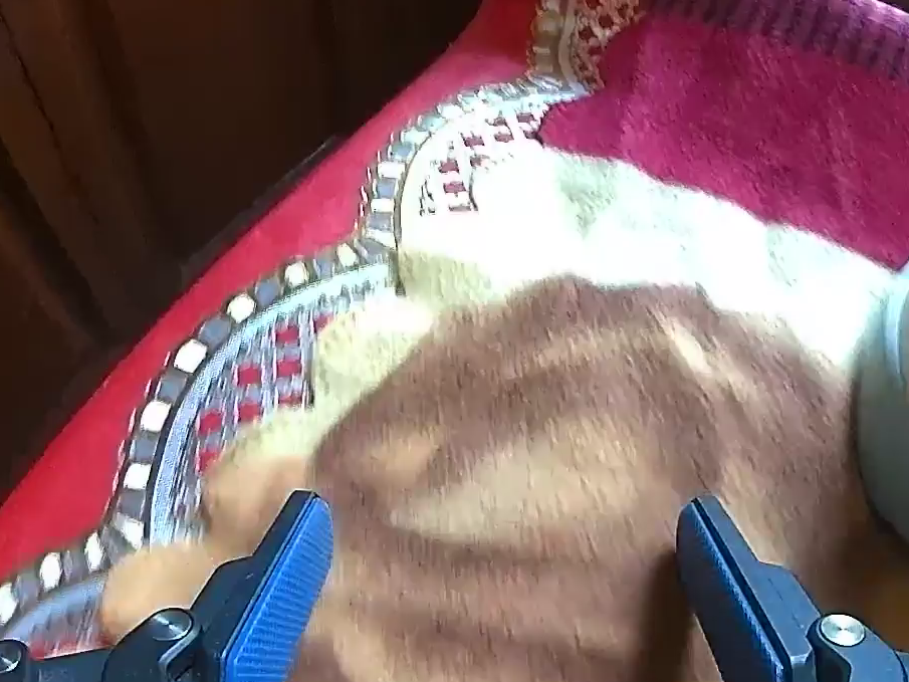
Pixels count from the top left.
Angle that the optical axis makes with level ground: 54°
